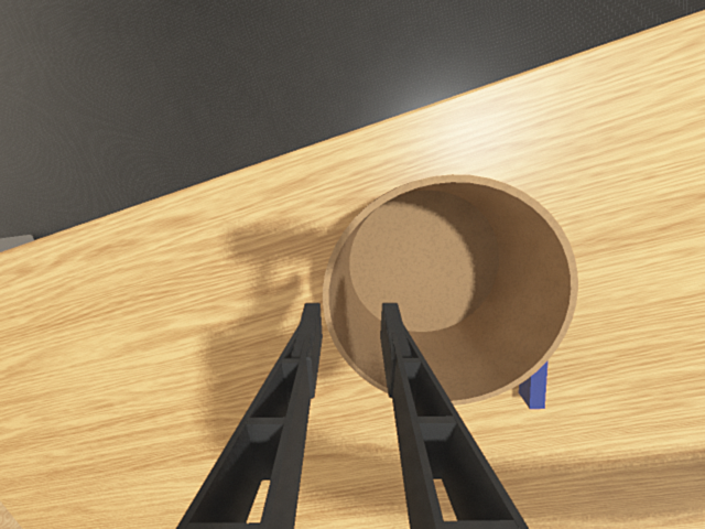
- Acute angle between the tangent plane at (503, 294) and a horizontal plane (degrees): 85 deg
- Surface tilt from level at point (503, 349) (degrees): 88 deg
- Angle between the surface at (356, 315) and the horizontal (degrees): 86 deg
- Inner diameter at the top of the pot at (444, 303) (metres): 0.124 m
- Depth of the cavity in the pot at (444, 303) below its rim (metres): 0.074 m
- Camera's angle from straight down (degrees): 16 deg
